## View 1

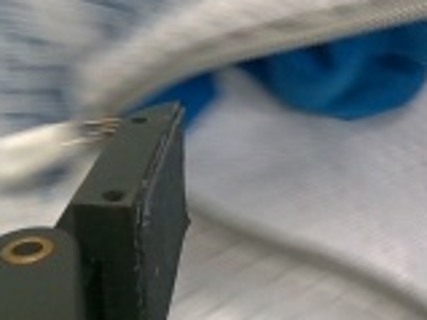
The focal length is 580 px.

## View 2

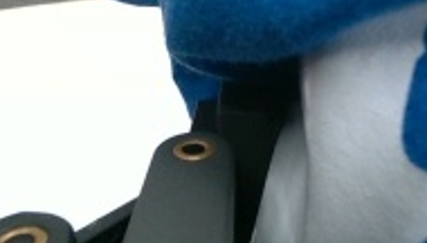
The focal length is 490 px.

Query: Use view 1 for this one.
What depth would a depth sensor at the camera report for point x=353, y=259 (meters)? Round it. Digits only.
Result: 0.15
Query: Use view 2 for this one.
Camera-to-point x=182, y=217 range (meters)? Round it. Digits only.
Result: 0.07
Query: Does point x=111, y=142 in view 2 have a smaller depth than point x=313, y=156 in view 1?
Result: nope
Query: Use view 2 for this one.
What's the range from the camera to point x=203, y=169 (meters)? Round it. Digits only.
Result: 0.07
